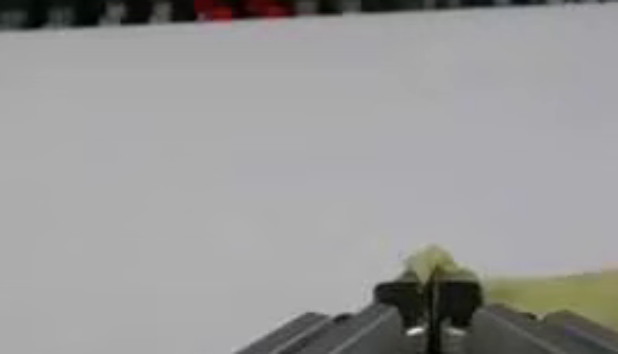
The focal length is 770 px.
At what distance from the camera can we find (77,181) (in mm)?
374

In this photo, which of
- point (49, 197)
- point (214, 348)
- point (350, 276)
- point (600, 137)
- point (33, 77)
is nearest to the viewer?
point (214, 348)

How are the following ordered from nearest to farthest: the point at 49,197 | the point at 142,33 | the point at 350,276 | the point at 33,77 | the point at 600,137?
the point at 350,276 < the point at 49,197 < the point at 600,137 < the point at 33,77 < the point at 142,33

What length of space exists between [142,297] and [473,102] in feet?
0.770

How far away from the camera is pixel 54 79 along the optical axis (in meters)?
0.465

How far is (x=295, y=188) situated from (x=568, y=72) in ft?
0.738

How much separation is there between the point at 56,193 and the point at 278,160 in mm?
105

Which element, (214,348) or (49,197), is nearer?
(214,348)

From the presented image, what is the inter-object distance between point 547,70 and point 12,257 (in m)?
0.339

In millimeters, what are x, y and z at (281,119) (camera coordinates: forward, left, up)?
(429, 15, 33)

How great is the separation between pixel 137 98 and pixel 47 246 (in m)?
0.137

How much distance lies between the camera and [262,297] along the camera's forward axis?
0.307 metres

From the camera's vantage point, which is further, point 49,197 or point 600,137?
point 600,137

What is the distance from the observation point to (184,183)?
0.375 meters

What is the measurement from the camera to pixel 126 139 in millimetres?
407

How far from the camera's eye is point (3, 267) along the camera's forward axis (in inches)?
12.68

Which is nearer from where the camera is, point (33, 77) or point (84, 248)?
point (84, 248)

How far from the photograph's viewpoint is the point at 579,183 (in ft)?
1.242

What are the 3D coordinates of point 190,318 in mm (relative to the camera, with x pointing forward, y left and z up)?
(297, 43, -52)

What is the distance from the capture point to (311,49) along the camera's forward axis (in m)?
0.510

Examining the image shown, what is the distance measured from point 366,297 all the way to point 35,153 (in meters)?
0.191

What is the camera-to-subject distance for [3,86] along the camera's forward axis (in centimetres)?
45.4

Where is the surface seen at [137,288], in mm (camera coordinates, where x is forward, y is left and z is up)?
(311, 66, -43)
